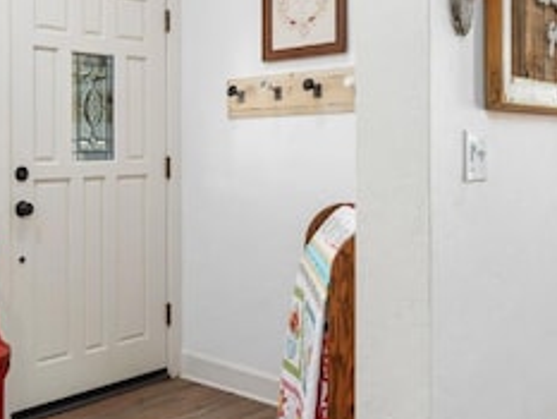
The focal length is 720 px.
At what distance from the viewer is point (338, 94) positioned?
10.3 feet

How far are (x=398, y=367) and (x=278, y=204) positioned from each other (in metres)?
1.81

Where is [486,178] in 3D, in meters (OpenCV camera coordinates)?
(0.48, -0.08, 1.80)

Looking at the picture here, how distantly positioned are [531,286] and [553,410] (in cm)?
41

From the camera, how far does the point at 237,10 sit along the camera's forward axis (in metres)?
3.46

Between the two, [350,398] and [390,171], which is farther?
[350,398]

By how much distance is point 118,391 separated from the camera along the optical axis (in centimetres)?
352

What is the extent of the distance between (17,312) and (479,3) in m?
2.29

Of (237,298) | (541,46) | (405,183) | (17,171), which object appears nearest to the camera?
(405,183)

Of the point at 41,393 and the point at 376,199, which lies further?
the point at 41,393

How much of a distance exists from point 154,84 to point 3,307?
1.34 metres

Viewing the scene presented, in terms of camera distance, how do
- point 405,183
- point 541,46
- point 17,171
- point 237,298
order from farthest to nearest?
1. point 237,298
2. point 17,171
3. point 541,46
4. point 405,183

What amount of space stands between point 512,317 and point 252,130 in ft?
5.84

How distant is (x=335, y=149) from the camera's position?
10.5 feet

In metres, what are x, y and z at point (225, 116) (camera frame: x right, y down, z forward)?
(-0.27, -0.47, 3.54)

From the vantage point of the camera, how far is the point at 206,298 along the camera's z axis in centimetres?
368

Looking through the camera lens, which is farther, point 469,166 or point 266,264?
point 266,264

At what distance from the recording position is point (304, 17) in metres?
3.23

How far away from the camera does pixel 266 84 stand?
336 centimetres

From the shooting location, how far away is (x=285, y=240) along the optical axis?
3.38 meters

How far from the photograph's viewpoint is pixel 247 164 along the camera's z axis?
3.48 meters

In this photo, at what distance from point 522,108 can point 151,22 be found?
218 centimetres

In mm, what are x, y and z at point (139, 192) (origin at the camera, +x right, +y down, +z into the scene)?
(-711, -87, 3567)
